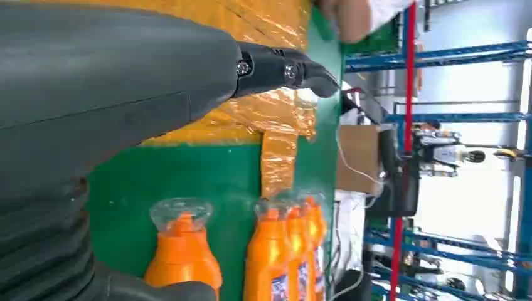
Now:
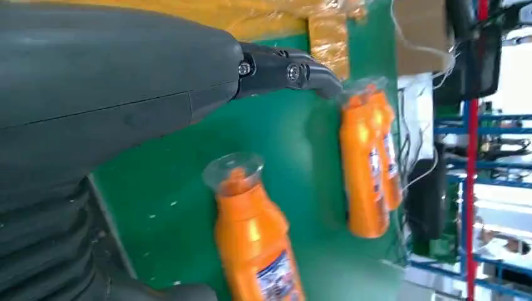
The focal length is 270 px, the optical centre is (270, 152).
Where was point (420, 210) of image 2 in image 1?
out of view
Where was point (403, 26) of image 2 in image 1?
[345, 148]
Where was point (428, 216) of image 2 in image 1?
out of view
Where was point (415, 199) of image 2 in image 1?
out of view
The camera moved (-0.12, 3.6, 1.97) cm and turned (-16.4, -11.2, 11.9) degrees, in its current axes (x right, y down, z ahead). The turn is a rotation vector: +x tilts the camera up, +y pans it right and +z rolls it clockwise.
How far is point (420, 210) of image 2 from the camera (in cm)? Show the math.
Same point in image 1: out of view, so can't triangulate
Estimated depth ~ 84.1 cm
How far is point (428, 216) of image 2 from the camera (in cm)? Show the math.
Same point in image 1: out of view, so can't triangulate
Estimated depth ~ 83.8 cm
